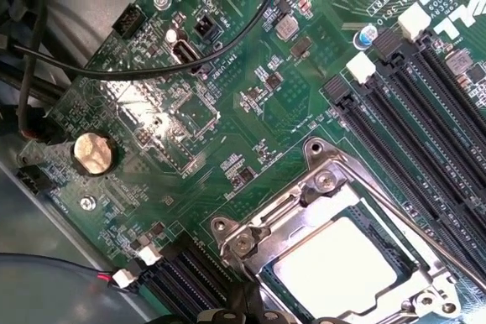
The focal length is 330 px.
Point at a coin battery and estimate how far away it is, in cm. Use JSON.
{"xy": [91, 154], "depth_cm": 16.0}
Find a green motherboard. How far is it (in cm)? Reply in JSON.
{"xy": [200, 159], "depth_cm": 15.5}
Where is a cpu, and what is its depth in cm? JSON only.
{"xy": [340, 265], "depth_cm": 14.7}
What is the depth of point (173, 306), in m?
0.177
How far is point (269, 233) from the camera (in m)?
0.151
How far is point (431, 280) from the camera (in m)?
0.143
